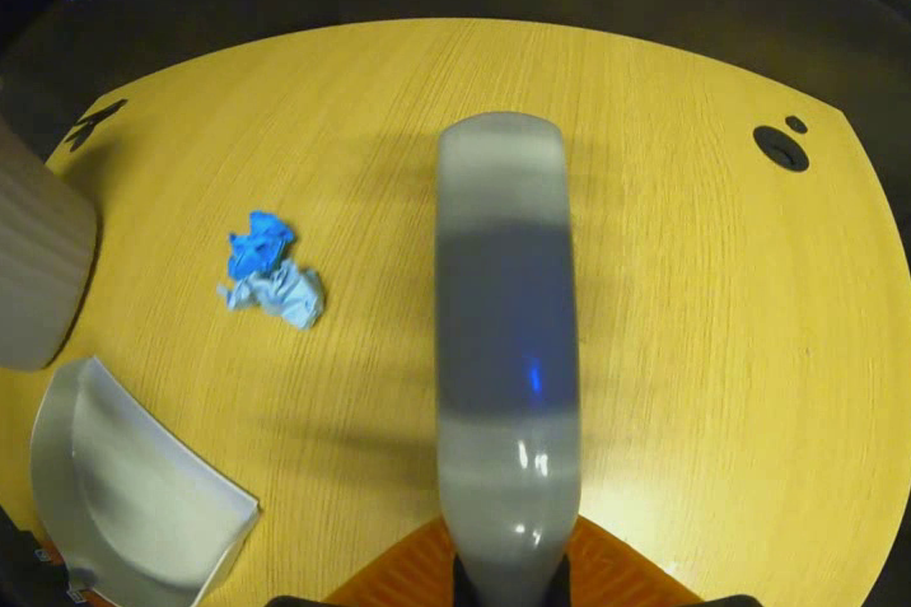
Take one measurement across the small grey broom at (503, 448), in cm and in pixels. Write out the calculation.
Actual size ≈ 3.5 cm
Edges: (438, 449), (579, 447)
Size in pixels = sqrt((579 - 438)^2 + (449 - 447)^2) = 141 px
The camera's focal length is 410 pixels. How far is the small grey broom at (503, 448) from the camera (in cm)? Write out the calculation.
Distance from the camera = focal length * actual size / size in pixels = 410 * 3.5 / 141 = 10.2 cm
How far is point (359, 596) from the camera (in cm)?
7.6
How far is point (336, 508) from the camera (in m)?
0.184
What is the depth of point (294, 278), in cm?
20.2
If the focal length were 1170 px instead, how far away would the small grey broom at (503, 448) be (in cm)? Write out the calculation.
Distance from the camera = focal length * actual size / size in pixels = 1170 * 3.5 / 141 = 29.0 cm
